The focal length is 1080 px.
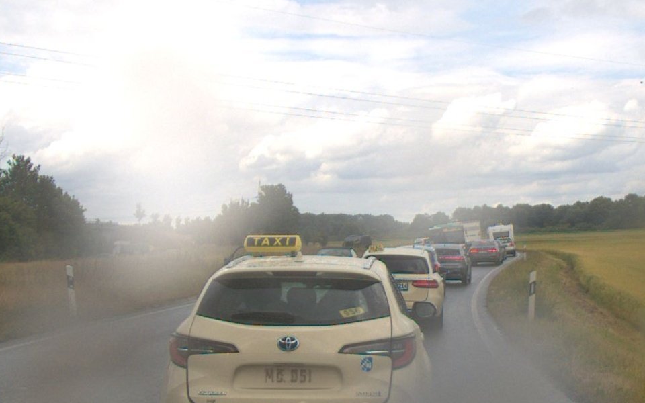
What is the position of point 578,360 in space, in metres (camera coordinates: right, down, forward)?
(3.28, 1.93, 13.67)

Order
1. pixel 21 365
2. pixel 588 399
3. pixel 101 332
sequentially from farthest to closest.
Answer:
1. pixel 101 332
2. pixel 21 365
3. pixel 588 399

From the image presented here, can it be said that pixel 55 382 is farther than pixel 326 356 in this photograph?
Yes

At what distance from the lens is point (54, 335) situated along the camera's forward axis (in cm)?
1883

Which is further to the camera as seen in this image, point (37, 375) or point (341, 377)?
point (37, 375)

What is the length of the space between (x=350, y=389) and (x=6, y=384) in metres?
6.89

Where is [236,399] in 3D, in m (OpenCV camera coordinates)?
(-0.50, 1.10, 6.28)

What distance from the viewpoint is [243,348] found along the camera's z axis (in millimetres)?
6290

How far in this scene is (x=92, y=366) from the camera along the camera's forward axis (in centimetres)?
1396

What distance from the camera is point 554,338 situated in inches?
685

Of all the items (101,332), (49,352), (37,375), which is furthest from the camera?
(101,332)

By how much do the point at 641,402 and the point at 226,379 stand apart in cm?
513

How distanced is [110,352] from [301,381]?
387 inches

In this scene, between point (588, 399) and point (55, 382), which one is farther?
point (55, 382)

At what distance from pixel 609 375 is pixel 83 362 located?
6.72 metres

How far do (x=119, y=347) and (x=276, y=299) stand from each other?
29.3 ft

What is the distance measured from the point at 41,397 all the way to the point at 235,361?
5.32m

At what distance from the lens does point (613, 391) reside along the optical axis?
1055 cm

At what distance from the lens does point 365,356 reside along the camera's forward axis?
6.31m

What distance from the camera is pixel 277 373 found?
20.7 feet

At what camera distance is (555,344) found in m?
15.1

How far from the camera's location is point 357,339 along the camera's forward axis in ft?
20.8

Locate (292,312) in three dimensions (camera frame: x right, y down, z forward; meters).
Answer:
(-0.19, 0.69, 7.05)
